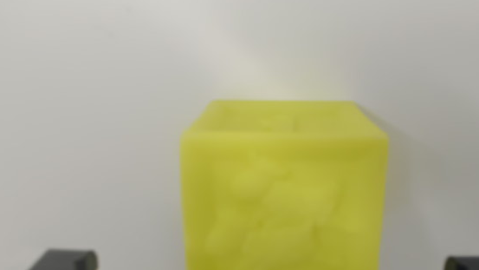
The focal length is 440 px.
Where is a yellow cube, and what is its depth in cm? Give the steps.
Location: (283, 176)
Edges: (184, 209), (382, 209)
Size in the image = 382 - 184 = 198 px
Physical size ≈ 5.3 cm
Distance = focal length * physical size / size in the image = 440 * 5.3 / 198 = 11.8 cm
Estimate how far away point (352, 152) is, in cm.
11.3
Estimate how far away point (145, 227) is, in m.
0.175
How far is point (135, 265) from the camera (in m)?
0.179
